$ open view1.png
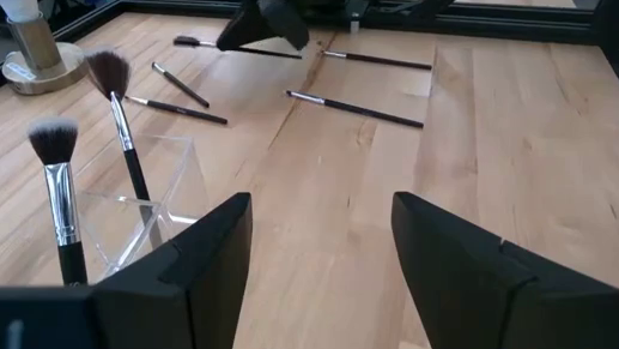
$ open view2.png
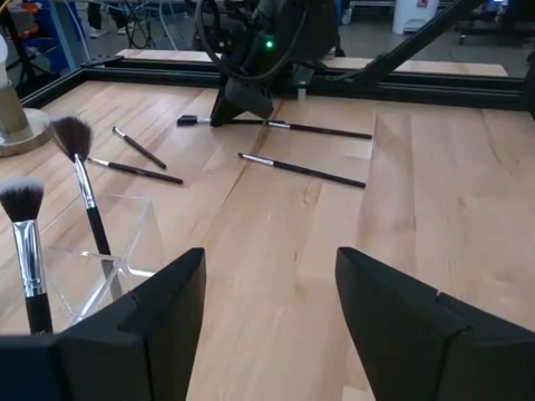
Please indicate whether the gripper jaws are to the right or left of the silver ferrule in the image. right
